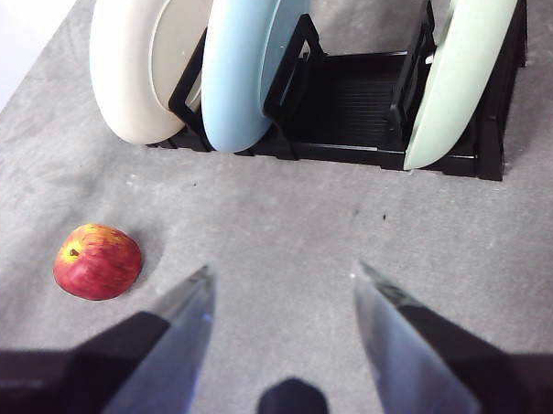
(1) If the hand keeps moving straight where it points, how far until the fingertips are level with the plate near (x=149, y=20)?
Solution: 281 millimetres
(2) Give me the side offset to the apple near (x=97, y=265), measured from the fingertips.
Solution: 172 millimetres left
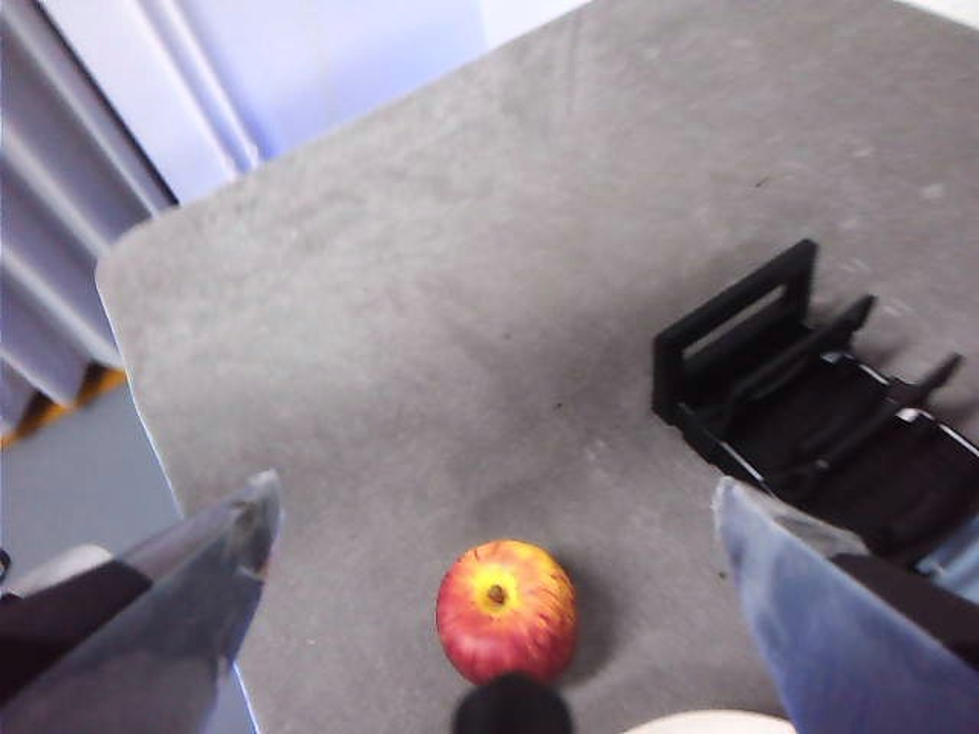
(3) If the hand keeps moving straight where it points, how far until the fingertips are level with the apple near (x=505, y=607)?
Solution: 149 millimetres
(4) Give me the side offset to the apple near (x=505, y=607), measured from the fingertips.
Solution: 2 millimetres right
